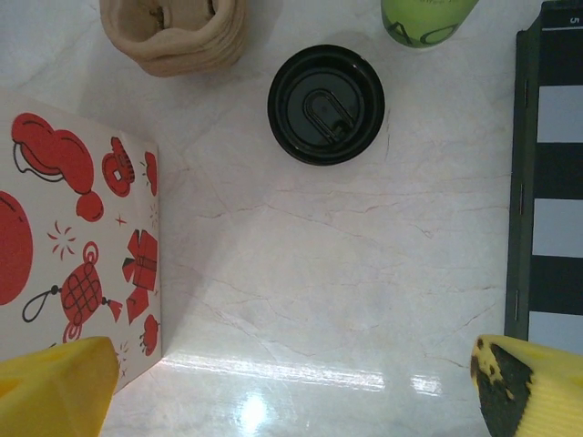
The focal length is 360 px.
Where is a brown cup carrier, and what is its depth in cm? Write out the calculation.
Position in the image: (173, 36)
Edge pixels: (109, 38), (244, 38)
Span in pixels = 244 - 109 = 135 px
Physical span ≈ 10.2 cm
Distance = focal length × physical span / span in pixels = 360 × 10.2 / 135 = 27.2 cm
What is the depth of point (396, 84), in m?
0.308
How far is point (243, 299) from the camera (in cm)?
33.1
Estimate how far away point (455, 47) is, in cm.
29.9
